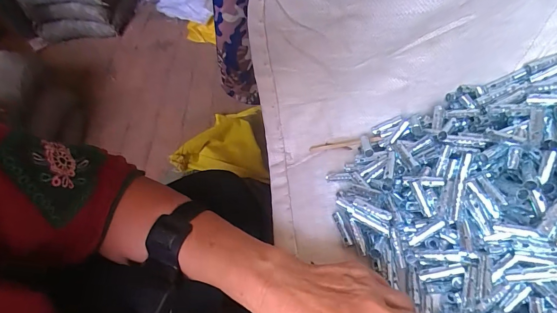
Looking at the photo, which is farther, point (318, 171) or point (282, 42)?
point (318, 171)

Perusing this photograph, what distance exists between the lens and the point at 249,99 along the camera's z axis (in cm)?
52.9

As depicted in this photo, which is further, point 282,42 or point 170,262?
point 282,42

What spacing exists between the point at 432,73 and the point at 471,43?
45mm

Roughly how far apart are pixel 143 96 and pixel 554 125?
1.53 metres

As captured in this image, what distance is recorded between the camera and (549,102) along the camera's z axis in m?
0.31

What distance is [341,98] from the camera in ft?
1.31

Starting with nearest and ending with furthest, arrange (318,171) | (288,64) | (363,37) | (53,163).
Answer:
(53,163) → (363,37) → (288,64) → (318,171)

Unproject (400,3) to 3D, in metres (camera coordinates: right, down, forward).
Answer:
(0.107, -0.135, 0.286)

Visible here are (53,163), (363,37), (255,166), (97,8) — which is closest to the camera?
(53,163)

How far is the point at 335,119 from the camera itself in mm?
422

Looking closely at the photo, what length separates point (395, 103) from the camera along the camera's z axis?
399 mm

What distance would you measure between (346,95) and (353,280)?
22.2cm

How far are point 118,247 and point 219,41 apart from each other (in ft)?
0.97

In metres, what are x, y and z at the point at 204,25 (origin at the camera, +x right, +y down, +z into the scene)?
(-0.412, -0.728, 1.811)

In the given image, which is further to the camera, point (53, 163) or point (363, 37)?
point (363, 37)

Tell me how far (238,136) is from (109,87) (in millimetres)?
971

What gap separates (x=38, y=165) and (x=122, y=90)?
1.49 m

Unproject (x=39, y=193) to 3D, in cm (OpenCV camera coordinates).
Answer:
(-19.7, 3.1, 26.8)

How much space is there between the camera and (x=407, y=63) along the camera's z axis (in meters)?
0.35

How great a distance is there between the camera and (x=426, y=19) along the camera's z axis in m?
0.30

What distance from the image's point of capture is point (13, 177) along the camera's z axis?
0.26 metres

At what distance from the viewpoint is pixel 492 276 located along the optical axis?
0.29 metres
